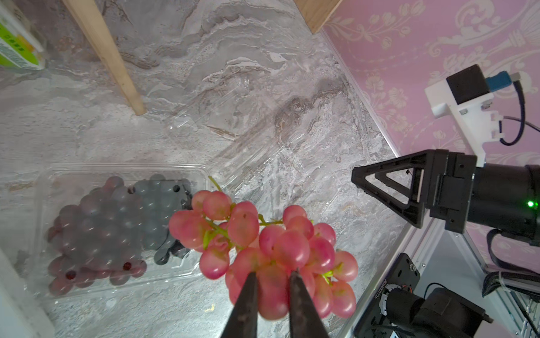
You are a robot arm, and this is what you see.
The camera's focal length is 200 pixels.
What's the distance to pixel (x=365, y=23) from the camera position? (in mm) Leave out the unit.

453

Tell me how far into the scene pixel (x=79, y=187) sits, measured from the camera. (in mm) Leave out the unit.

273

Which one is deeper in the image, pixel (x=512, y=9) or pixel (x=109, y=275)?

pixel (x=512, y=9)

